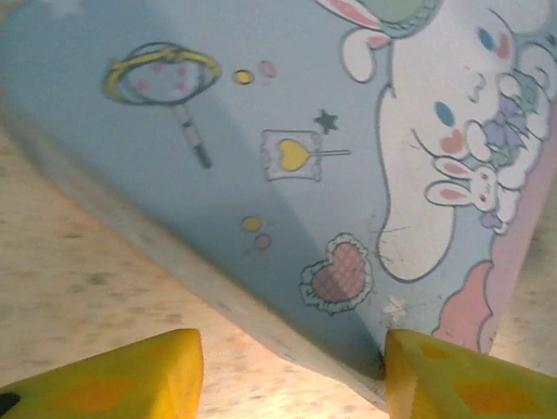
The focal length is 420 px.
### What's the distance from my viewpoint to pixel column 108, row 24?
Estimated at 7.9 cm.

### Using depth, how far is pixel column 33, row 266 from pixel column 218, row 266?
~8.0 cm

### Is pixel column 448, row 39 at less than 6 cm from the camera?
No.

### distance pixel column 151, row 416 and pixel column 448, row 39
They're about 11.4 cm apart.

